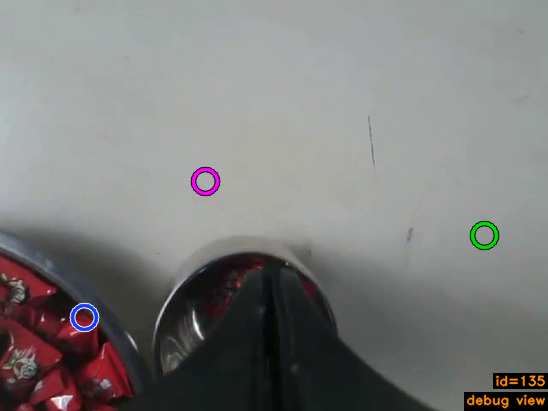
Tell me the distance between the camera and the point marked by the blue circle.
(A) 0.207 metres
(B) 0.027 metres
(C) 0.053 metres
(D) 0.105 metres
(A)
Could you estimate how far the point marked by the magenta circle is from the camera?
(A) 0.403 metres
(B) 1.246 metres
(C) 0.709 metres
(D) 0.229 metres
(D)
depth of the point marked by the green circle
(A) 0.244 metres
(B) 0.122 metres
(A)
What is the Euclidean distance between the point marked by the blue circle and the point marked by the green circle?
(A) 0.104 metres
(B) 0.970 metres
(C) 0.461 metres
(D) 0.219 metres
(D)
